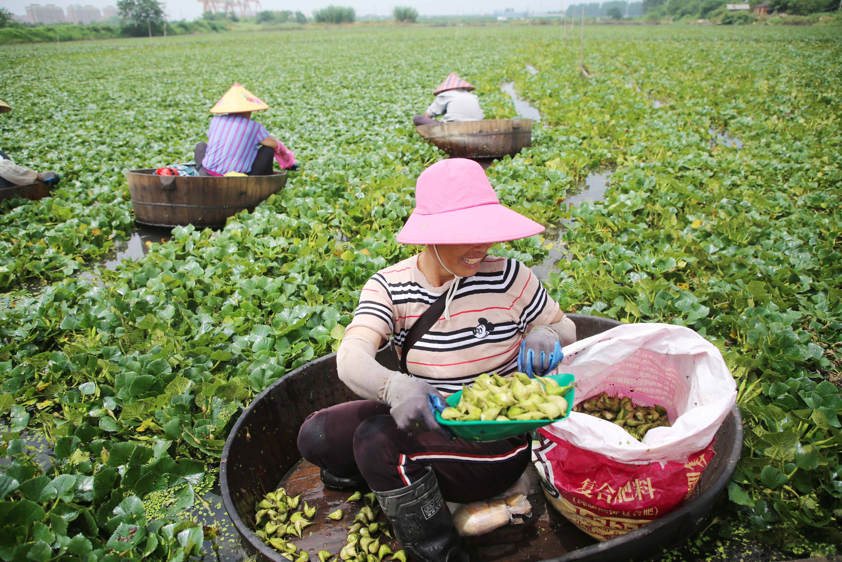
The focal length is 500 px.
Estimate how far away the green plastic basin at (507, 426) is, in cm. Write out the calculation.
Endpoints: (436, 420), (574, 395)
True size ≈ 35.4 cm
Size in the image = √((574 - 436)² + (420 - 395)²) = 140 px
Depth = focal length × true size / size in the image = 500 × 35.4 / 140 = 126.4 cm
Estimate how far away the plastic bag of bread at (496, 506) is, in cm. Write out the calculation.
Endpoints: (453, 520), (529, 491)
True size ≈ 26.4 cm
Size in the image = √((529 - 453)² + (520 - 491)²) = 81 px
Depth = focal length × true size / size in the image = 500 × 26.4 / 81 = 163.0 cm
